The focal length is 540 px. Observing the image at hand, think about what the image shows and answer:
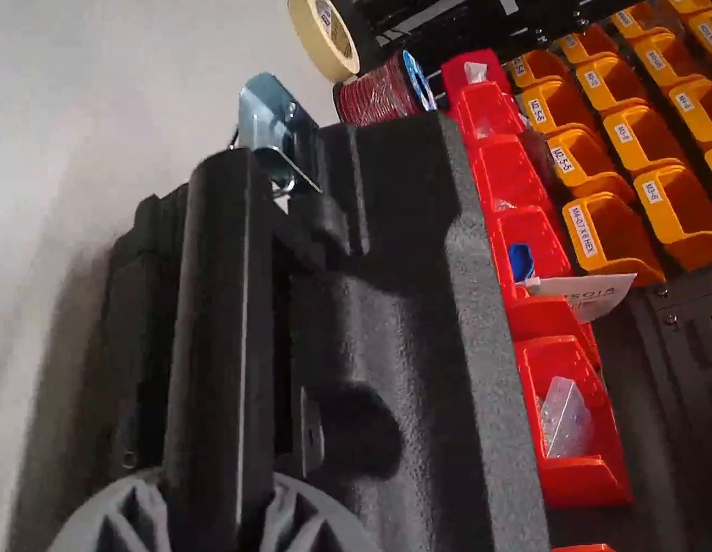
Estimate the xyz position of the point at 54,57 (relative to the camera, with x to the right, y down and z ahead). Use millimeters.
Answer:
(-151, -117, 250)

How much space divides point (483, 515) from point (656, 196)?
1.731ft

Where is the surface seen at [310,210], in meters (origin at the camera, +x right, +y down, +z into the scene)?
(-0.014, -0.023, 0.184)

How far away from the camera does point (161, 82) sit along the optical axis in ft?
1.080

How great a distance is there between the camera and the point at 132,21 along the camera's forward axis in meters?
0.323

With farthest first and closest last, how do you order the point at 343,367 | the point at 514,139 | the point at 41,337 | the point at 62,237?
the point at 514,139
the point at 62,237
the point at 41,337
the point at 343,367

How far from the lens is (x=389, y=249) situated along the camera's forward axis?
0.190 m

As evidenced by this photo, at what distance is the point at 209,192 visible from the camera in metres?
0.141

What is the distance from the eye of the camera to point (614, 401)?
22.30 inches

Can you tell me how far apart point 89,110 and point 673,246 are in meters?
0.529

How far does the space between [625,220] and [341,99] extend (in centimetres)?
33.7

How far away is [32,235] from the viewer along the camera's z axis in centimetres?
20.3

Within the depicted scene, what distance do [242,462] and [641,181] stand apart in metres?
0.596

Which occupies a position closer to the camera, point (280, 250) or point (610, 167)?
point (280, 250)

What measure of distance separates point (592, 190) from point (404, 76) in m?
0.239

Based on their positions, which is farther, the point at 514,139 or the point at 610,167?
the point at 610,167

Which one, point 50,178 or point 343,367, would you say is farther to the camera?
point 50,178

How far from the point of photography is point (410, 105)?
59.2 centimetres

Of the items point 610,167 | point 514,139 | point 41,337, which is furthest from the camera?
point 610,167

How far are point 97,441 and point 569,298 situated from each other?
44.2 centimetres

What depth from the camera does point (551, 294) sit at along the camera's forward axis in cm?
50.9

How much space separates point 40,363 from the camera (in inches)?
7.34

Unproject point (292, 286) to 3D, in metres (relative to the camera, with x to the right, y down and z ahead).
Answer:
(-0.019, 0.003, 0.168)
